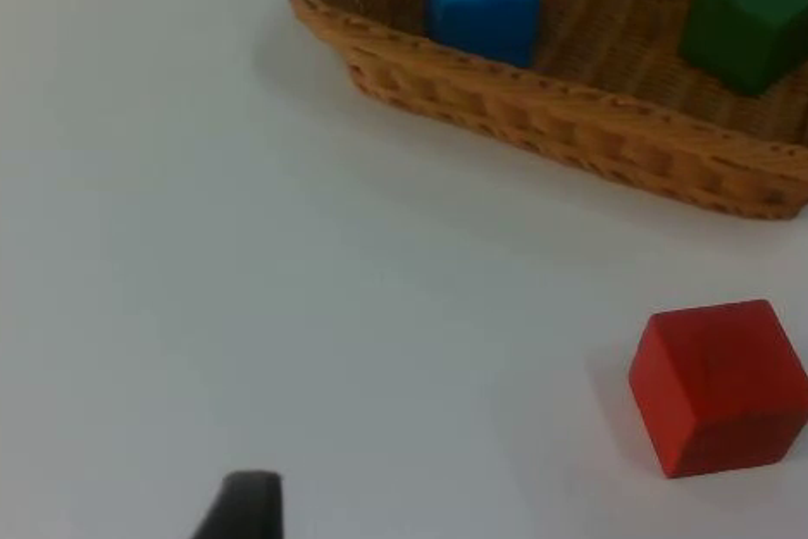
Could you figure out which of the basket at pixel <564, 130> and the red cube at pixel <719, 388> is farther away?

basket

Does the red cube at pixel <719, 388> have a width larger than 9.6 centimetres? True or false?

false

